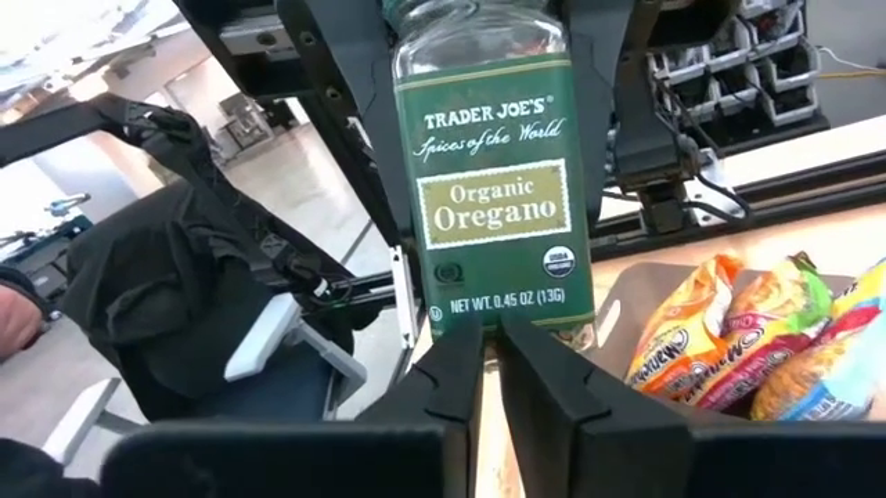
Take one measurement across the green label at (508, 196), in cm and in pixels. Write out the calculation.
Actual span ≈ 4.0 cm
Opposite edges: (414, 207), (582, 188)
Apparent span = √((582 - 414)² + (207 - 188)²) = 169 px
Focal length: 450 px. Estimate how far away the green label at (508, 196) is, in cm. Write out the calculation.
Distance = focal length × actual span / apparent span = 450 × 4.0 / 169 = 10.7 cm
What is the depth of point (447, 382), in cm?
6.8
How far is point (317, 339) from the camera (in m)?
1.14
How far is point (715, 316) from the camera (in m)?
0.34
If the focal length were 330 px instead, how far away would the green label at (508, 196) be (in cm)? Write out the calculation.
Distance = focal length × actual span / apparent span = 330 × 4.0 / 169 = 7.8 cm
